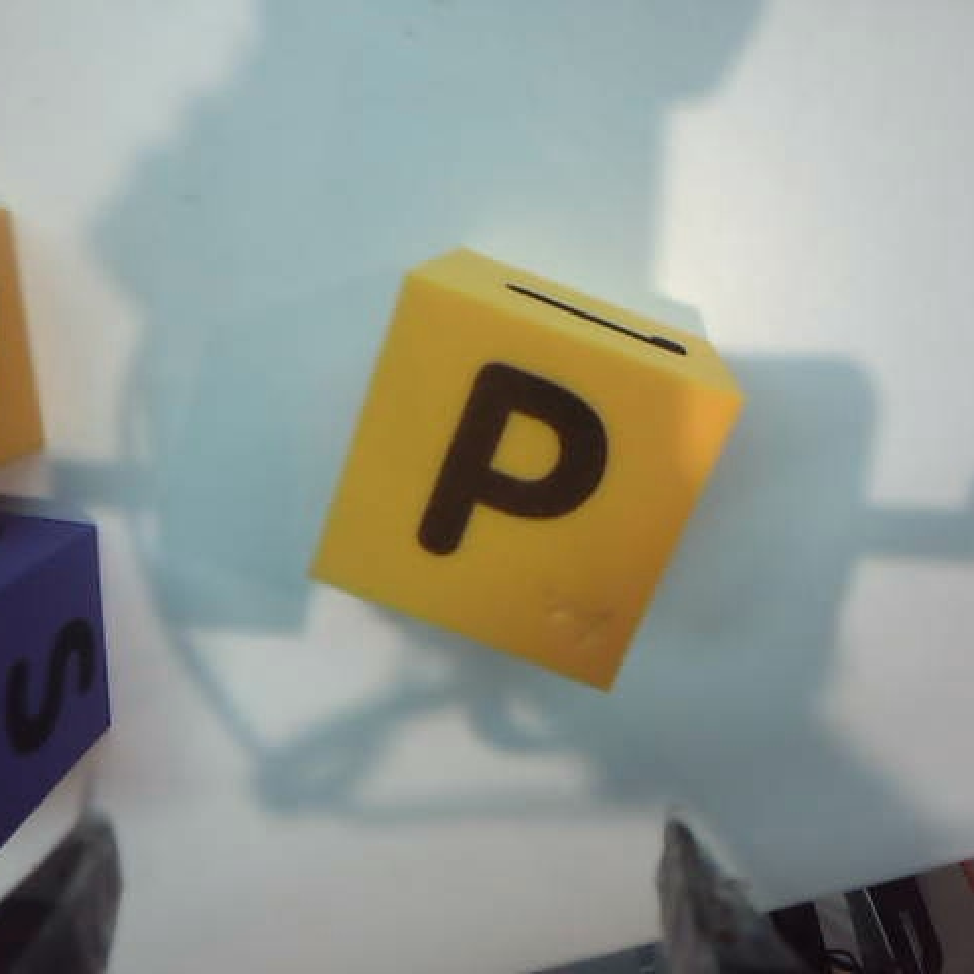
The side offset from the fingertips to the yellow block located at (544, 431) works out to 1.8 centimeters right.
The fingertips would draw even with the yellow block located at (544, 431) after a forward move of 5.5 centimeters.
